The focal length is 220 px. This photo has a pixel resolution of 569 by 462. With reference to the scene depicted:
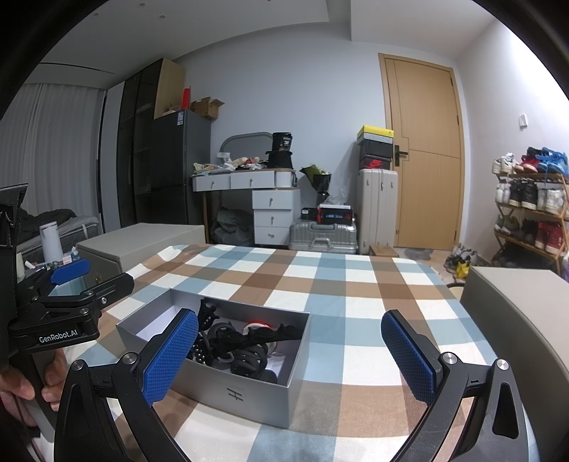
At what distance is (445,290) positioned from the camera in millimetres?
353

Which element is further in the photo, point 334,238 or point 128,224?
point 128,224

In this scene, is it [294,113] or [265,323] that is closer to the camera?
[265,323]

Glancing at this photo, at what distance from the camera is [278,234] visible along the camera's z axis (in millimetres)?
1829

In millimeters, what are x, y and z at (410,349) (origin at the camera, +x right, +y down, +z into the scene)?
(48, 41, 72)

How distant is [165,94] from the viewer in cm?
177.0

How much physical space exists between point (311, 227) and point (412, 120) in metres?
1.58

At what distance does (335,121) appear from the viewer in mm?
1860

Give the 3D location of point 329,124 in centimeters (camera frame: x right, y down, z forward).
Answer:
(38.0, -119.9, 187.9)

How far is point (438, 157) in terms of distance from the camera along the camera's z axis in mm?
1725

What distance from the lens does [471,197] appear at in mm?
1686

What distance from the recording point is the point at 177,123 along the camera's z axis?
166.9 cm

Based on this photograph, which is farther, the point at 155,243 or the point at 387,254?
the point at 387,254

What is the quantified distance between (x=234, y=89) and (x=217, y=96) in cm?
23.0

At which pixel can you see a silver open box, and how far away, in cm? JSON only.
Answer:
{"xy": [248, 397], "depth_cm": 13.1}

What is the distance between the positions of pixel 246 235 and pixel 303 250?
2.303ft

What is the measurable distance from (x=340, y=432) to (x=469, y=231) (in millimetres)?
2462

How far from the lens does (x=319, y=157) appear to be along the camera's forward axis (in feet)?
6.56
